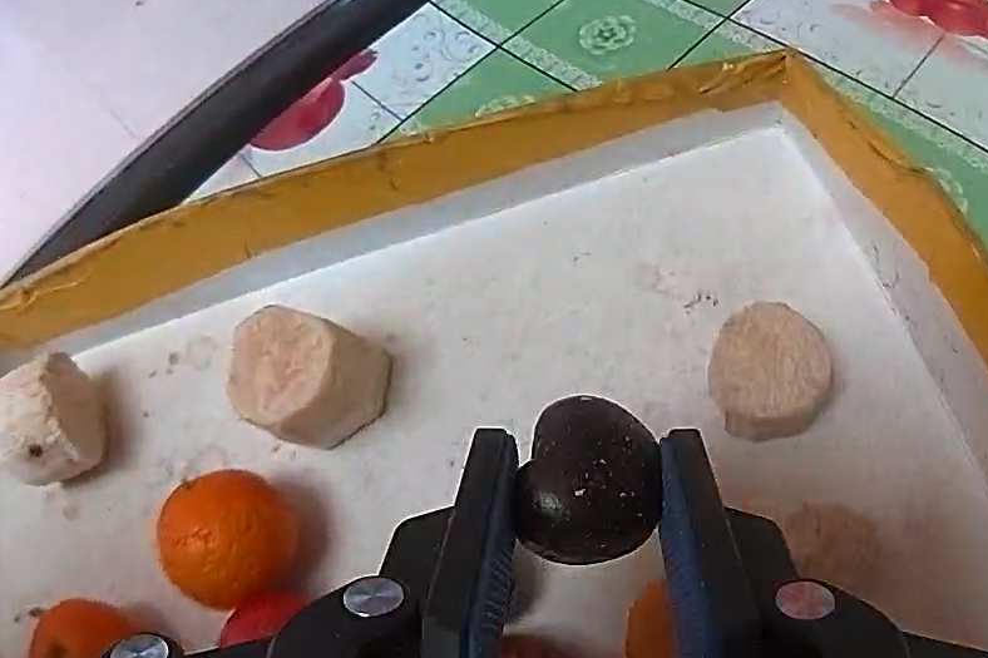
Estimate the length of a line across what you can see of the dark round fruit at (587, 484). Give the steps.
True span ≈ 2.6 cm
Endpoints: (587, 396), (587, 563)
Span in the image = 563 - 396 = 167 px
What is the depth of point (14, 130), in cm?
161.6
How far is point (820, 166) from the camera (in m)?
0.208
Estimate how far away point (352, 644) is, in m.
0.070
